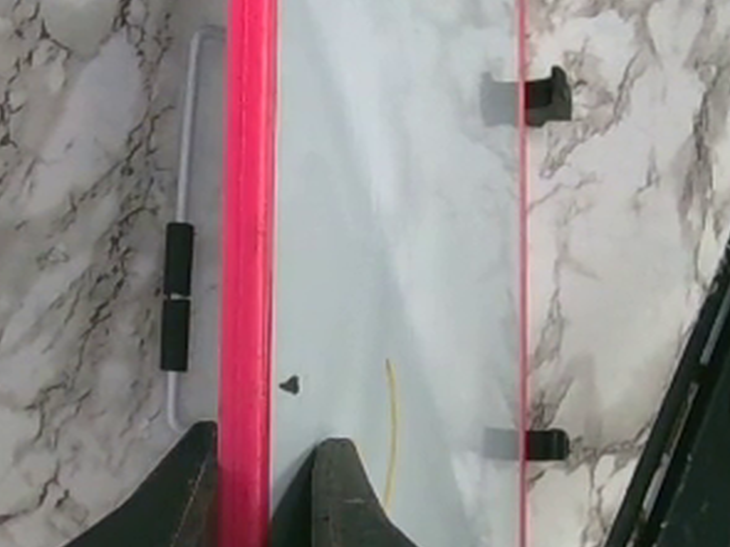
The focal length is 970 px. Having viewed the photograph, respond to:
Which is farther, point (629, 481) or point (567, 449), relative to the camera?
point (629, 481)

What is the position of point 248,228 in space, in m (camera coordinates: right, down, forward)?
(-0.015, -0.006, 0.125)

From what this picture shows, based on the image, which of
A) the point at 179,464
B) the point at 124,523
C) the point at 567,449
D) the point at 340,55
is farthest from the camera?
the point at 567,449

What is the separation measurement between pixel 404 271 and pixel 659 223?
0.999 ft

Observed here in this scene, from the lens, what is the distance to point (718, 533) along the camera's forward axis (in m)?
0.482

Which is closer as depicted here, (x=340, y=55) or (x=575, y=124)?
(x=340, y=55)

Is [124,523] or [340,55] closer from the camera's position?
[124,523]

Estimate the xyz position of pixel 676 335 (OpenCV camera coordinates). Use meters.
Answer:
(0.153, 0.031, 0.485)

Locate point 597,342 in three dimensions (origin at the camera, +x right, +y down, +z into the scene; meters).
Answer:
(0.108, 0.033, 0.458)

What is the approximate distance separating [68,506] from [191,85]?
0.160m

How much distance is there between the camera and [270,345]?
0.126 meters

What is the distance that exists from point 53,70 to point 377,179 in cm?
19.0

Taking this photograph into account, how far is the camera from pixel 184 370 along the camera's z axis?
0.348 m

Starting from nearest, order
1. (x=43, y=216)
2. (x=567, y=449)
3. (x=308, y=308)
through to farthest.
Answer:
(x=308, y=308)
(x=43, y=216)
(x=567, y=449)

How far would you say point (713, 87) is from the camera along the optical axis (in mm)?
519

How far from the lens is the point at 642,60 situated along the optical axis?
49.4 cm

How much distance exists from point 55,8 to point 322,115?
0.219 metres

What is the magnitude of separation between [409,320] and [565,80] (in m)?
0.246

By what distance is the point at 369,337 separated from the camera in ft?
0.600

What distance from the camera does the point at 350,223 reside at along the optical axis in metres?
0.175

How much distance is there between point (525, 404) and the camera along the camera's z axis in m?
0.431

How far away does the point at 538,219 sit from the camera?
0.448m

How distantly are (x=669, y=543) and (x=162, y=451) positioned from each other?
0.853 ft
